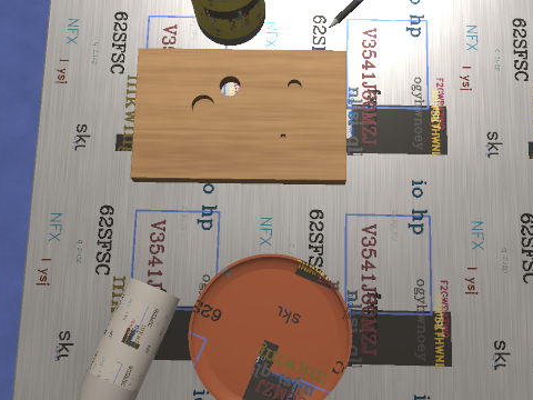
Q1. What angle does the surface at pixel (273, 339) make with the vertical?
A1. About 90 deg

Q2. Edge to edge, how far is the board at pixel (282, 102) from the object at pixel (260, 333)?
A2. About 6.4 centimeters

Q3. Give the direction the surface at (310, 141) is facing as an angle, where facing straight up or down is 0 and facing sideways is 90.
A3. About 0 deg

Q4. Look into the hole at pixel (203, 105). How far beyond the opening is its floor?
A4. About 1.1 centimeters

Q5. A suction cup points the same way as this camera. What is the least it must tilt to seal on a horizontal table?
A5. About 13 deg

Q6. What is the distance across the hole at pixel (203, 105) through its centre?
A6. About 2.1 centimeters

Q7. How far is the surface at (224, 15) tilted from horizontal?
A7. About 90 deg

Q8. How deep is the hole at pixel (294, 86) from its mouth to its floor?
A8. About 0.9 centimeters

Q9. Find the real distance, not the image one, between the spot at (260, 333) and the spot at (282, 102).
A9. About 20.4 centimeters

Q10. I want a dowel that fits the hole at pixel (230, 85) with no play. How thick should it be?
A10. About 1.9 centimeters

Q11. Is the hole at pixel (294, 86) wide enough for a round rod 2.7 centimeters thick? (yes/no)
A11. No

